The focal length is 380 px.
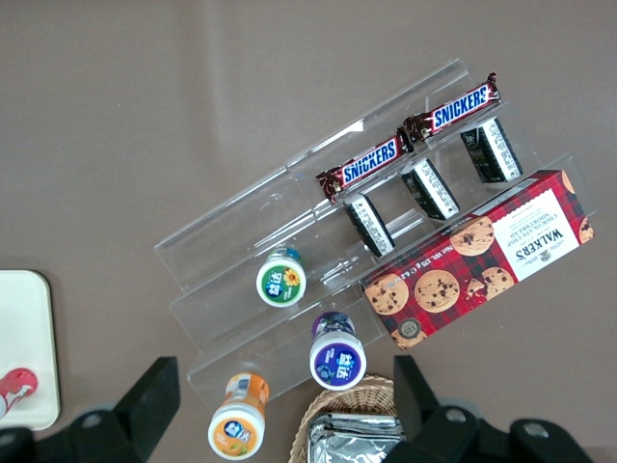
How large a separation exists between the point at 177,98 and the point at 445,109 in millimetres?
366

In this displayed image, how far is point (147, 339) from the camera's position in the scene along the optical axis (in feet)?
1.952

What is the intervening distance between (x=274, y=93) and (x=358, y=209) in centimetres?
24.3

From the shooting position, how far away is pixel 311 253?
579 mm

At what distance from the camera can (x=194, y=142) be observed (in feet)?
1.825

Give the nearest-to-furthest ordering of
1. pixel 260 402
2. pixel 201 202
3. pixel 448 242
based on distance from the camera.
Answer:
pixel 448 242
pixel 260 402
pixel 201 202

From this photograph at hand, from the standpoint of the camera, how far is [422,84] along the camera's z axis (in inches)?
21.49

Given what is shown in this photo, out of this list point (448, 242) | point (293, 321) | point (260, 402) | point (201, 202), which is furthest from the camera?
point (201, 202)

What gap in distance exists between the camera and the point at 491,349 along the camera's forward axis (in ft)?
1.967

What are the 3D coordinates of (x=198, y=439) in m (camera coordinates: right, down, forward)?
(-0.186, 0.337, 0.615)

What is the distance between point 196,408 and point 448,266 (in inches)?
17.97

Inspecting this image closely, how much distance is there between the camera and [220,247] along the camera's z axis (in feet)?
1.878

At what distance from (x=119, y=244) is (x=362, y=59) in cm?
44.7

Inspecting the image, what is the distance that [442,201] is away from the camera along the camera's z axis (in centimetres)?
40.8

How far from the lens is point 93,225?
0.568 meters

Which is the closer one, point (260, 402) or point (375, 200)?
point (260, 402)

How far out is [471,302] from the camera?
1.335ft

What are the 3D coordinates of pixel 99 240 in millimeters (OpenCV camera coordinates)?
(-318, 18, 571)

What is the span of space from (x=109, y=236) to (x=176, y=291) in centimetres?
12.7

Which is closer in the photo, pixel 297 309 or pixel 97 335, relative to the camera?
pixel 297 309

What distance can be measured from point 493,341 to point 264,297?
39.3cm

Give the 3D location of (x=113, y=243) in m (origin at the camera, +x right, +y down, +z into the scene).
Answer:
(-0.299, 0.022, 0.571)
